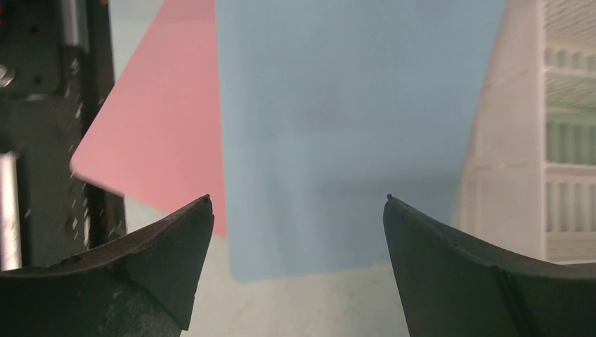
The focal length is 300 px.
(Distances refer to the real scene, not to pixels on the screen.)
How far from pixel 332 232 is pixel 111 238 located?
195 millimetres

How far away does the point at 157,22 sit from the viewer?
0.877 feet

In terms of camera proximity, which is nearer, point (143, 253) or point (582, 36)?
point (143, 253)

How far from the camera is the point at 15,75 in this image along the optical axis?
0.237 metres

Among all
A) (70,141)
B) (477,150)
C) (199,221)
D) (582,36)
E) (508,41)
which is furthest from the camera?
(582,36)

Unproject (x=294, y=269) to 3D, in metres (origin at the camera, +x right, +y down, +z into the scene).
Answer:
(-0.006, 0.094, 0.284)

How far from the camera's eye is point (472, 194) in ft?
1.025

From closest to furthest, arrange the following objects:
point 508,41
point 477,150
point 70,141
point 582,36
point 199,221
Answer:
point 199,221 → point 70,141 → point 508,41 → point 477,150 → point 582,36

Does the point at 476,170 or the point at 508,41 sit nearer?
the point at 508,41

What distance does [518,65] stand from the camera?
26.2 centimetres

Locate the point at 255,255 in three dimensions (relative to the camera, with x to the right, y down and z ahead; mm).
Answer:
(-41, 79, 277)

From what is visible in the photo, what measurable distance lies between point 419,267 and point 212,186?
206 mm

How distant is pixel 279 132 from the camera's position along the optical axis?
0.286 meters

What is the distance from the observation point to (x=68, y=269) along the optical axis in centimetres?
6.4

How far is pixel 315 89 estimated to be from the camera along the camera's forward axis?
29.4cm

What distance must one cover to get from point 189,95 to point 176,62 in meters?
0.032

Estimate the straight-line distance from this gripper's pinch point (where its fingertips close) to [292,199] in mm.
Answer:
137

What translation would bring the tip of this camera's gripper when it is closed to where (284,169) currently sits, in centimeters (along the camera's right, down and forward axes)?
(-1.3, -1.6, 13.6)

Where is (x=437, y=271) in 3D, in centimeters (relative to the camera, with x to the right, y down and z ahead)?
(4.1, 3.1, 9.1)

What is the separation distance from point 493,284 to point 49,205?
0.988ft

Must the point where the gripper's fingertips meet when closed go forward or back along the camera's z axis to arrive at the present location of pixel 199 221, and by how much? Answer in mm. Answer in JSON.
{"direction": "back", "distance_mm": 22}

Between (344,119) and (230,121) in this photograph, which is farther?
(344,119)

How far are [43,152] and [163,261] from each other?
0.226 m

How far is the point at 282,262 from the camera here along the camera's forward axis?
282 mm

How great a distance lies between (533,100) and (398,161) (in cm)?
12.3

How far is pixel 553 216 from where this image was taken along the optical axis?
1.148 feet

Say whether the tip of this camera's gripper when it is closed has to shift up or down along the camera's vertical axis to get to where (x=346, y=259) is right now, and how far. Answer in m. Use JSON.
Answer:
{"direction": "down", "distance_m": 0.072}
